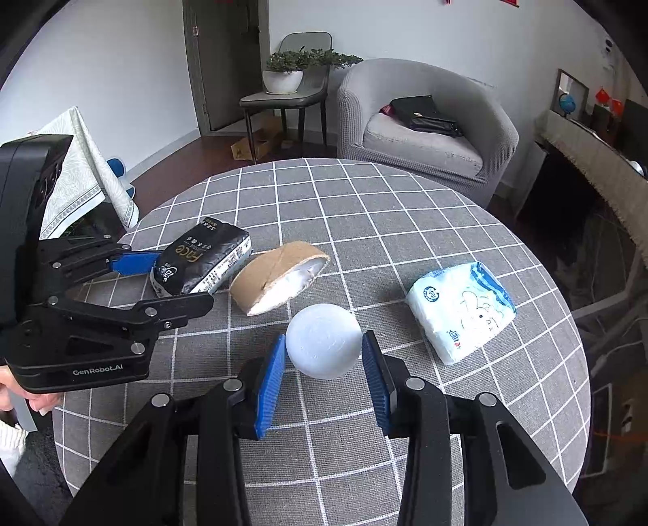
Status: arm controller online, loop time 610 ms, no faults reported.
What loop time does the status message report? The reported loop time is 610 ms.
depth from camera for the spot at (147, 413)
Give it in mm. 54 mm from the camera.
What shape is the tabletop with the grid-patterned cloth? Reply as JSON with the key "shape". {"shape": "round"}
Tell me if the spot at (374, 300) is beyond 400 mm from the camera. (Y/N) N
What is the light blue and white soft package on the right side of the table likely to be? A pack of tissues or wipes
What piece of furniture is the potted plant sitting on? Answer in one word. Chair
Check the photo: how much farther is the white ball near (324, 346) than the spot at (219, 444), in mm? 64 mm more distance.
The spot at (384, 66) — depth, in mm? Looks like 883 mm.
